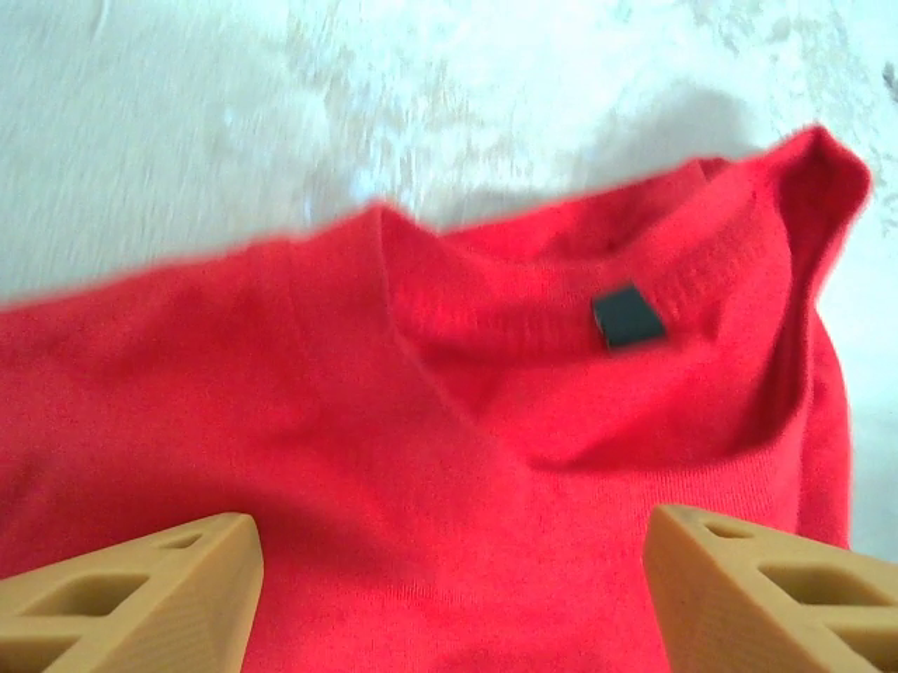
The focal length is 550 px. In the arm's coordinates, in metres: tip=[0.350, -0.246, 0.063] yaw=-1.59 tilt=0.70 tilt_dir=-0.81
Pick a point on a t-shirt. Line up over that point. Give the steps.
T-shirt: pixel (451, 421)
Where the gripper would land: (388, 498)
Offset right in the picture ≈ 0.013 m
Offset up in the picture ≈ 0.016 m
Picture right, in the arm's axes = (cos(yaw), sin(yaw)) = (cos(-1.59), sin(-1.59)) = (-0.019, -1.000)
Picture up, in the arm's axes = (-sin(yaw), cos(yaw)) = (1.000, -0.019)
Move = offset right × picture right + offset up × picture up = 0.013 × (-0.019, -1.000) + 0.016 × (1.000, -0.019) = (0.016, -0.013) m
Target = tip + move = (0.350, -0.246) + (0.016, -0.013) = (0.366, -0.259) m
Distance to move = √(0.016² + (-0.013)²) = 0.021 m
Lined up before the move (within 0.02 m)? 0.021 ≥ 0.02, so no
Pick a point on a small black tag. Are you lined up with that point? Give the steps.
Small black tag: pixel (627, 321)
Where the gripper would land: (388, 498)
Offset right in the picture ≈ 0.063 m
Offset up in the picture ≈ 0.038 m
Picture right, in the arm's axes = (cos(yaw), sin(yaw)) = (cos(-1.59), sin(-1.59)) = (-0.019, -1.000)
Picture up, in the arm's axes = (-sin(yaw), cos(yaw)) = (1.000, -0.019)
Move = offset right × picture right + offset up × picture up = 0.063 × (-0.019, -1.000) + 0.038 × (1.000, -0.019) = (0.037, -0.064) m
Target = tip + move = (0.350, -0.246) + (0.037, -0.064) = (0.387, -0.310) m
Distance to move = √(0.037² + (-0.064)²) = 0.074 m
Lined up (within 0.02 m)? 0.074 ≥ 0.02, so no
